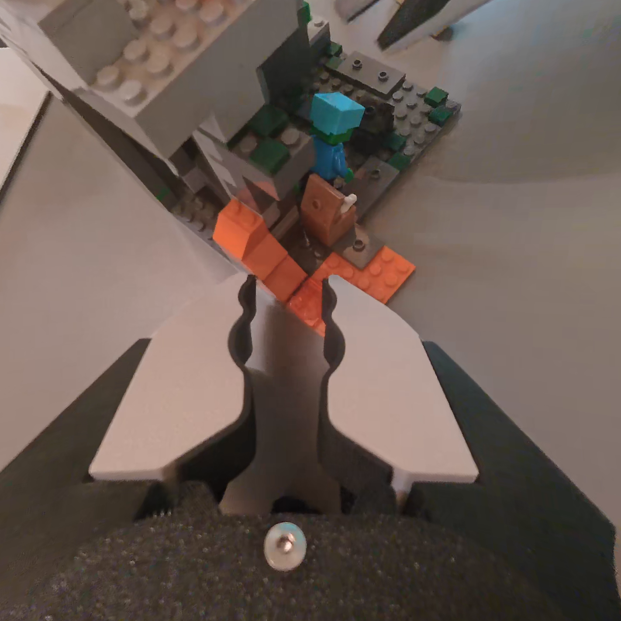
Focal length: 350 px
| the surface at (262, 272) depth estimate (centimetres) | 14 |
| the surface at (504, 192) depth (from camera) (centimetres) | 16 |
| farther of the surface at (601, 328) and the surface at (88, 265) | surface at (88, 265) |
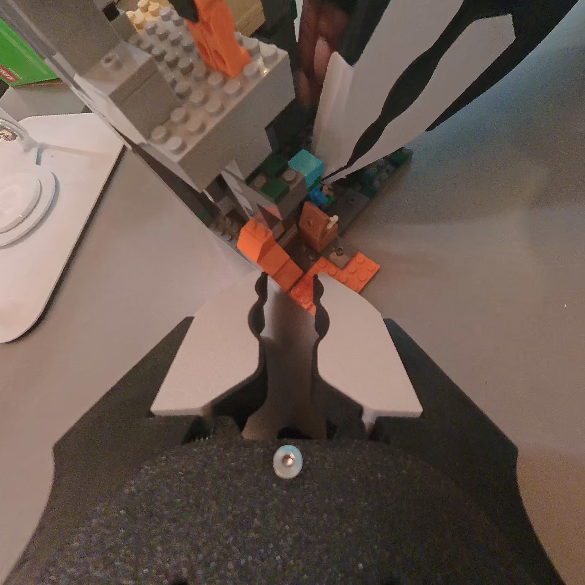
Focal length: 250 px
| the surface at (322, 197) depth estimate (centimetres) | 14 |
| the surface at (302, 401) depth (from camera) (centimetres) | 13 |
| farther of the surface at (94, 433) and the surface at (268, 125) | surface at (268, 125) |
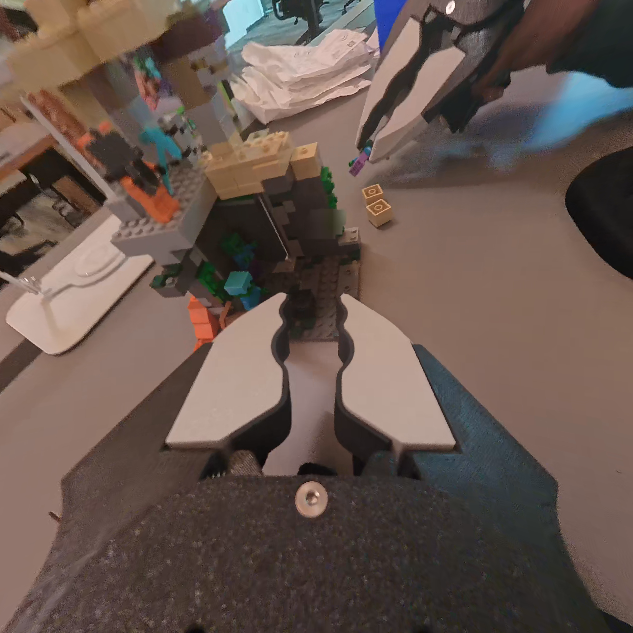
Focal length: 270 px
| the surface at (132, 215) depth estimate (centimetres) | 15 |
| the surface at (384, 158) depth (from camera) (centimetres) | 25 |
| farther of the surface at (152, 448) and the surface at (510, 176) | surface at (510, 176) |
